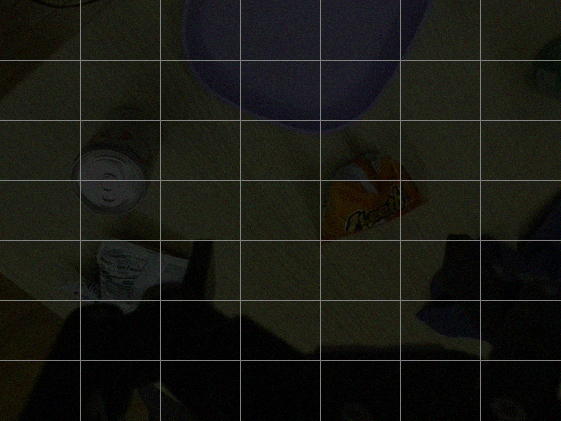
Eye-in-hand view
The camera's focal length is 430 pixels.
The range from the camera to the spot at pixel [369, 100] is 39.2 cm.
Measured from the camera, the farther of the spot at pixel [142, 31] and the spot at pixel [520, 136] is the spot at pixel [520, 136].
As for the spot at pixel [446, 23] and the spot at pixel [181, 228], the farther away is the spot at pixel [181, 228].
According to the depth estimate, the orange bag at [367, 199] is 38.0 cm from the camera.
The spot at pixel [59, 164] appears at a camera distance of 40.0 cm.
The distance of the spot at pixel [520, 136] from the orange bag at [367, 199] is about 18.4 cm.
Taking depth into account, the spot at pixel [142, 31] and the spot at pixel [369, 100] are 20.6 cm apart.
